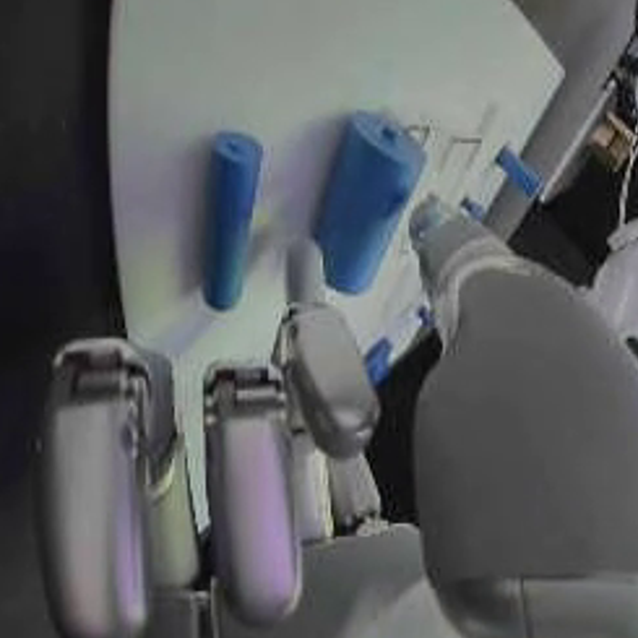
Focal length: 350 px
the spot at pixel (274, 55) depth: 9.3 centimetres
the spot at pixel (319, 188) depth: 14.5 centimetres
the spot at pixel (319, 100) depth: 11.5 centimetres
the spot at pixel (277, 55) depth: 9.4 centimetres
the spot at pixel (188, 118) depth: 8.9 centimetres
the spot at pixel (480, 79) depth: 17.0 centimetres
